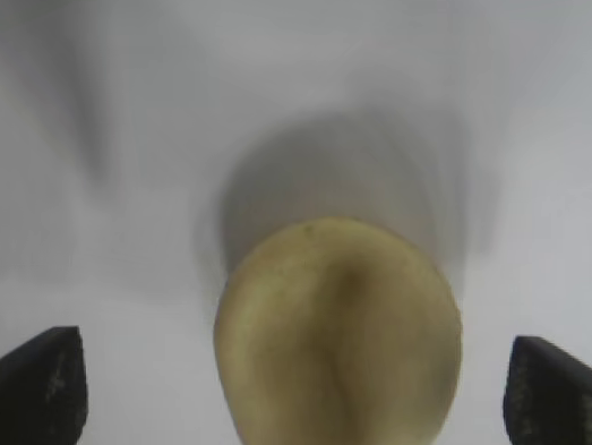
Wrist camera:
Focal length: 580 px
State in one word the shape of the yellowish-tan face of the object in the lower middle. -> Round
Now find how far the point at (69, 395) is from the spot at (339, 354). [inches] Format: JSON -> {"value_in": 2.2}
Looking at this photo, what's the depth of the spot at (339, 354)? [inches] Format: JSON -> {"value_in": 5.0}
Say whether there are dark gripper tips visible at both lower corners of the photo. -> Yes, a dark tip is visible at each lower corner.
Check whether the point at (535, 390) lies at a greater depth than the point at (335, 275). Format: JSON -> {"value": false}
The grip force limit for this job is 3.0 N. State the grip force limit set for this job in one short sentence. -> The grip force limit is 3.0 N.
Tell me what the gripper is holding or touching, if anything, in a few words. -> Nothing
